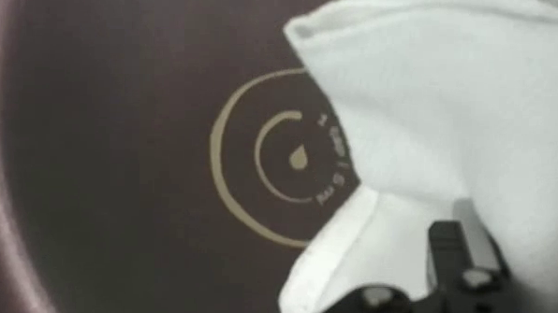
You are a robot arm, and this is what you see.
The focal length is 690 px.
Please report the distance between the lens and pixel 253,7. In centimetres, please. 21.6 centimetres
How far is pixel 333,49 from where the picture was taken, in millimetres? 164 millimetres
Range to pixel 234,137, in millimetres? 225 millimetres
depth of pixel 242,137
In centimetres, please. 22.4 centimetres
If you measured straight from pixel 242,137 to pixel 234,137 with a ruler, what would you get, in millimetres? 3 millimetres
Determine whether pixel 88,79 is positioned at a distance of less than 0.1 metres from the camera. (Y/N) N
